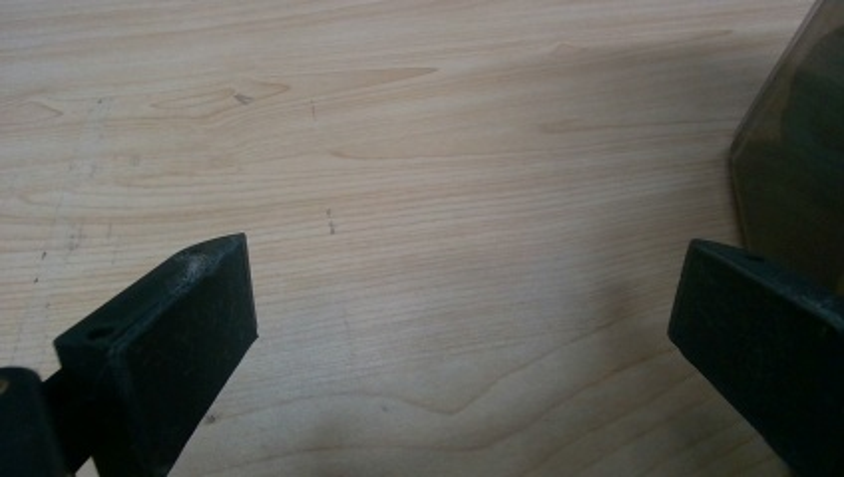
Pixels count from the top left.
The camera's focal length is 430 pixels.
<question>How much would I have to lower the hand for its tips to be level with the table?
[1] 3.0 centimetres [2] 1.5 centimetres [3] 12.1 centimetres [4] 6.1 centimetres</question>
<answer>1</answer>
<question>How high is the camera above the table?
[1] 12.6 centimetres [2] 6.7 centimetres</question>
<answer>1</answer>
